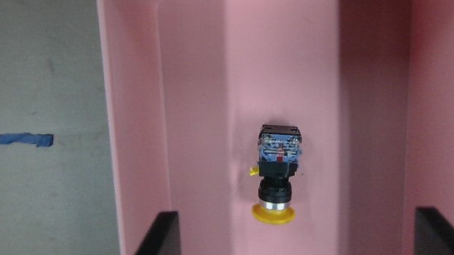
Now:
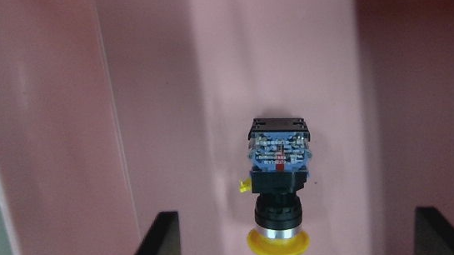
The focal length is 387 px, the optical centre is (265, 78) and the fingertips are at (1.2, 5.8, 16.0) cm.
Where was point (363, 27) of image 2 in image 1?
[344, 66]
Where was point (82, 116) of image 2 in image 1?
[149, 114]
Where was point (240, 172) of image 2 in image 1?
[249, 162]
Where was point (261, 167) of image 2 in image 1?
[266, 158]
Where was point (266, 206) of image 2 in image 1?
[267, 186]
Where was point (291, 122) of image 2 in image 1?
[289, 129]
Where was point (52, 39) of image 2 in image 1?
[139, 61]
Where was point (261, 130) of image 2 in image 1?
[268, 132]
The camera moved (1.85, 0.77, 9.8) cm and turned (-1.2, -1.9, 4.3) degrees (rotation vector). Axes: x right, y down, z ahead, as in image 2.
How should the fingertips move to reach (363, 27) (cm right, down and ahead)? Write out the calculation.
Match in image 1: (344, 66)
Lens distortion: small
Corrected for the turn = (344, 66) rotated by (1.2, 1.9, -4.3) degrees = (356, 51)
Disparity in y = 51 - 27 = 24 px
Pixels from centre = 51 - 78 = -27 px
Depth = (focal length * move down - pixels from centre * move ahead) / disparity = (387 * 0.77 - (-27) * 9.8) / 24 = (297.99 - (-264.6)) / 24 = 562.59 / 24 = 23.4 cm
Right of the camera = (x - centre x) * depth / focal length = (363 - 265) * 23.4 / 387 = 5.9 cm
Down from the camera = (y - centre y) * depth / focal length = (27 - 78) * 23.4 / 387 = -3.1 cm
Offset = (right, down, depth) - fingertips = (5.9, -3.1, 23.4) - (1.2, 5.8, 16.0) = (4.7, -8.9, 7.4) cm
If I closed now, would that point be between the fingertips? no
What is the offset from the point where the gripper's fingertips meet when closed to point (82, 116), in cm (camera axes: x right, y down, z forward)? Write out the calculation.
Match in image 1: (149, 114)
Lens distortion: small
Corrected for the turn = (149, 114) rotated by (1.2, 1.9, -4.3) degrees = (166, 114)
Disparity in x = 166 - 82 = 84 px
Pixels from centre = 166 - 265 = -99 px
Depth = (focal length * move right - pixels from centre * move ahead) / disparity = (387 * 1.85 - (-99) * 9.8) / 84 = (715.95 - (-970.2)) / 84 = 1686.15 / 84 = 20.1 cm
Right of the camera = (x - centre x) * depth / focal length = (82 - 265) * 20.1 / 387 = -9.5 cm
Down from the camera = (y - centre y) * depth / focal length = (116 - 78) * 20.1 / 387 = 2.0 cm
Offset = (right, down, depth) - fingertips = (-9.5, 2.0, 20.1) - (1.2, 5.8, 16.0) = (-10.7, -3.8, 4.1) cm
If I closed now, would that point be between the fingertips? no
